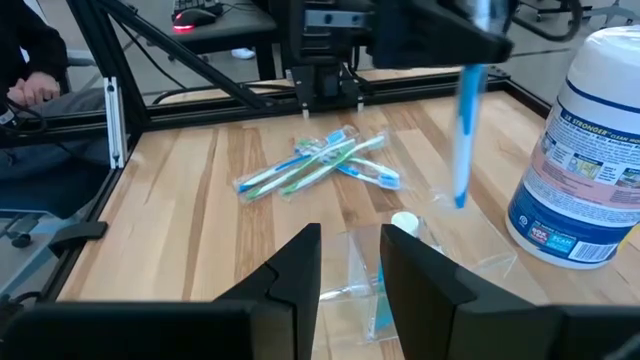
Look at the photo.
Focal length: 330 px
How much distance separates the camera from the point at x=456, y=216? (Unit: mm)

406

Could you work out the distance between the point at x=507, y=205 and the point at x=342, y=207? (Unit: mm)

214

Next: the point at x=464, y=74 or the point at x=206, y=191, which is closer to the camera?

point at x=464, y=74

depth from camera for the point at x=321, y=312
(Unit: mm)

316

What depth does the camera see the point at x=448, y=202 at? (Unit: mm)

427

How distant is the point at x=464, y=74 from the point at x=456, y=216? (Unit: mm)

250

